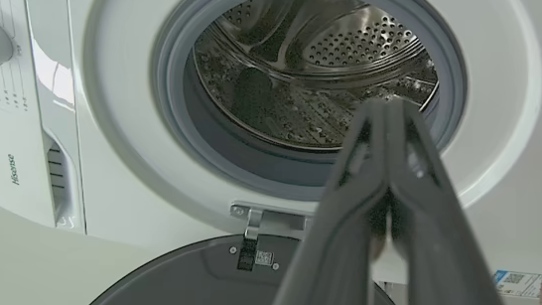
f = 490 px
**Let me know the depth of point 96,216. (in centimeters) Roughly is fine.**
Around 70cm

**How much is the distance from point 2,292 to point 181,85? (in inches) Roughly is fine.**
Around 41in

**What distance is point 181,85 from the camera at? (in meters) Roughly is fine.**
Around 0.56m

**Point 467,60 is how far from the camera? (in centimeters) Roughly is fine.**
Around 48cm

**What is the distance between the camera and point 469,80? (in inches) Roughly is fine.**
Around 20in

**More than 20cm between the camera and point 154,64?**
Yes

